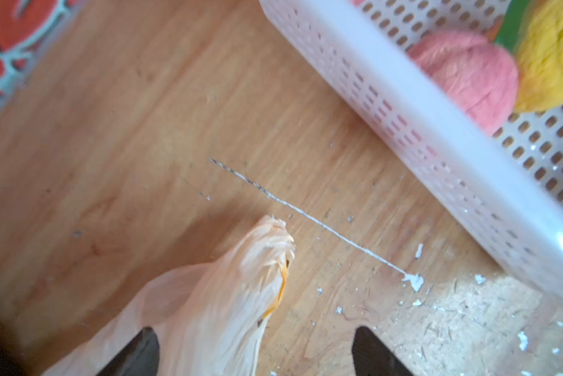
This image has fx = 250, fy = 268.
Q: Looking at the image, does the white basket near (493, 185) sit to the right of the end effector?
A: Yep
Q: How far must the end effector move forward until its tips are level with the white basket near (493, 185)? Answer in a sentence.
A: Moving straight along its axis, the tool tip reaches the level of the white basket near (493, 185) after 0.8 in.
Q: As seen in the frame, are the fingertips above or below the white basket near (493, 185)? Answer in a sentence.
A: The fingertips appear below the white basket near (493, 185) in the frame.
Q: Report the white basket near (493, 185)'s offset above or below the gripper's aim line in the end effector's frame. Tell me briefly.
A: Go 2.0 in up.
